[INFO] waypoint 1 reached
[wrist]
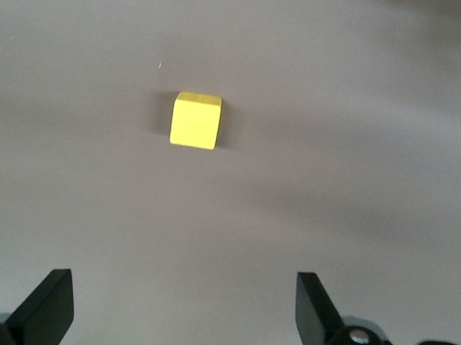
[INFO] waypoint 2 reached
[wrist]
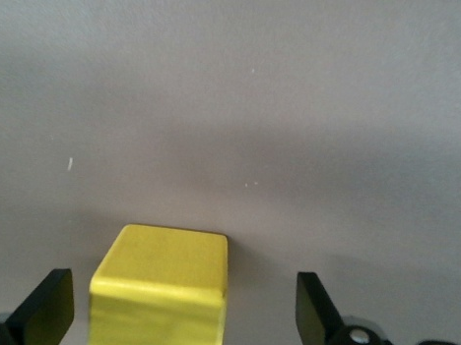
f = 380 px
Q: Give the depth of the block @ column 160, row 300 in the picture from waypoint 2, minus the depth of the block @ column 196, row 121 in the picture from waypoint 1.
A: -10.8 in
